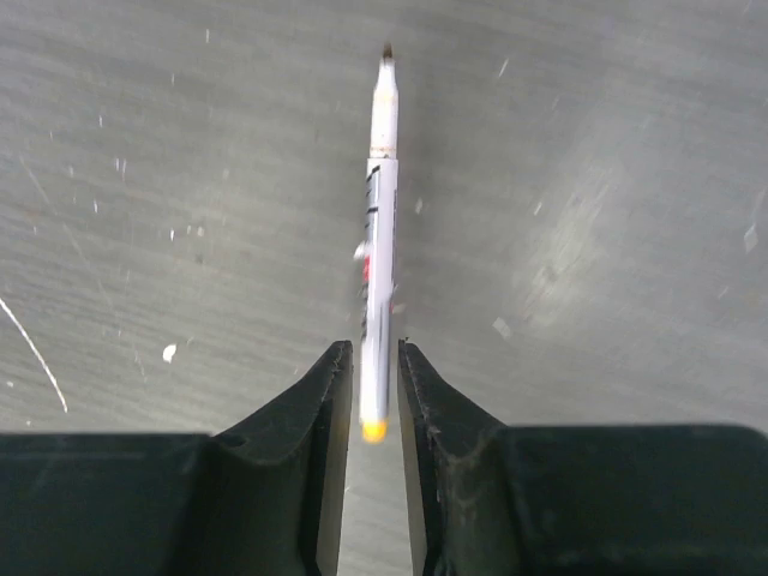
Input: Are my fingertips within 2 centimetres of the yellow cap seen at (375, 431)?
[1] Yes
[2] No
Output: 2
